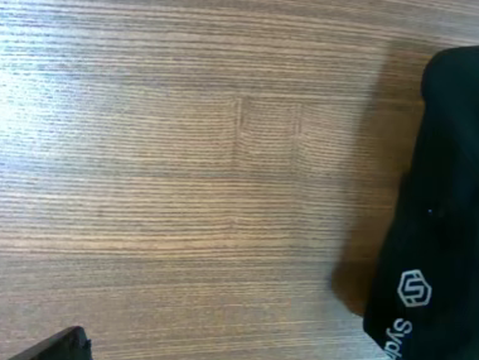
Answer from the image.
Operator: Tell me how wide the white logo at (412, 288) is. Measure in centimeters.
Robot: Measured across, the white logo at (412, 288) comes to 1.9 cm.
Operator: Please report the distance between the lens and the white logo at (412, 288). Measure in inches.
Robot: The estimated depth of the white logo at (412, 288) from the camera is 9.8 in.
